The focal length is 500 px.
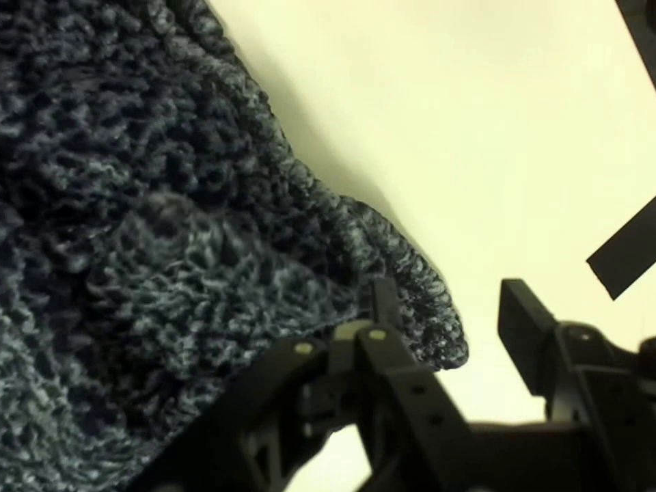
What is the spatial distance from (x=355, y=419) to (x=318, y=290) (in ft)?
0.31

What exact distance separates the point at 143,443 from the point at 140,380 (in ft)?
0.11

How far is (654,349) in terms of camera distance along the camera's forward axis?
0.372ft

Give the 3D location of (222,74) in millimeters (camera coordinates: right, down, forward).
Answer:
(-54, -89, 262)

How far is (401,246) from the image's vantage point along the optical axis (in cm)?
33.4

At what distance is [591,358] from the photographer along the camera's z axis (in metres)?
0.11

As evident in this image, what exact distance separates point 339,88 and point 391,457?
0.27 meters

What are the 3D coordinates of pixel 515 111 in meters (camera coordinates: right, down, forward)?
(0.131, -0.094, 0.345)

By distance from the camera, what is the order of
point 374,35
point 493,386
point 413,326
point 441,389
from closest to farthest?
1. point 441,389
2. point 374,35
3. point 413,326
4. point 493,386

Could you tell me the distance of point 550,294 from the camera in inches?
15.36

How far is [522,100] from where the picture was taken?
343 millimetres

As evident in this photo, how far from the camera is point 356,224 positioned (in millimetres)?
255

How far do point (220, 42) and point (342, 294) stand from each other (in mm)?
170

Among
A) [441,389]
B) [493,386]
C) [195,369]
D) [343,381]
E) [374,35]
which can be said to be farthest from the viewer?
[493,386]

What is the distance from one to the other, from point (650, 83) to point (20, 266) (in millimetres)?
411

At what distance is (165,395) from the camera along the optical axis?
242mm

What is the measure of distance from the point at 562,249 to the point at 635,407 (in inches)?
12.61

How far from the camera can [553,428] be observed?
93mm

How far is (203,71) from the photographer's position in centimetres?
26.2

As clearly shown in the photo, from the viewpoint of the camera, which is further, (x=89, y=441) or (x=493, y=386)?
(x=493, y=386)

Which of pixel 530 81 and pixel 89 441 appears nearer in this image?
pixel 89 441

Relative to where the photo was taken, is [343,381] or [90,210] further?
[90,210]

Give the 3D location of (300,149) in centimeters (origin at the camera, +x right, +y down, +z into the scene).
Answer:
(-1.7, -6.2, 32.3)
